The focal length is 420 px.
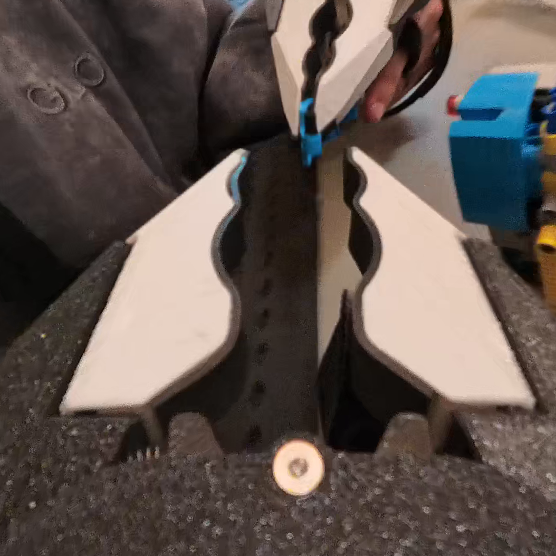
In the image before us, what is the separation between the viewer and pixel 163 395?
6.9 centimetres

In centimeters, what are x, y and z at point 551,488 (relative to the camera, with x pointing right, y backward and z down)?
(3.5, -5.7, 2.5)

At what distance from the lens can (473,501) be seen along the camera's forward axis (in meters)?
0.053

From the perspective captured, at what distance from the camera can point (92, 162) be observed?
10.96 inches

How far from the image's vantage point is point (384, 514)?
0.053m

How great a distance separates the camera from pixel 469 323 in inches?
2.97

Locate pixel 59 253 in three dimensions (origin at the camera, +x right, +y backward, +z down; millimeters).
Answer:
(-128, -262, -18)

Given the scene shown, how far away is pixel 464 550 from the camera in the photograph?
50 millimetres

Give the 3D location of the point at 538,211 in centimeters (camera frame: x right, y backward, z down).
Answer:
(9.5, -14.6, -2.5)

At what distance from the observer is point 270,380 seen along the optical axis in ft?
0.772

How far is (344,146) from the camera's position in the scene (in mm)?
340

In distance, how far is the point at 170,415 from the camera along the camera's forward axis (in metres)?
0.070
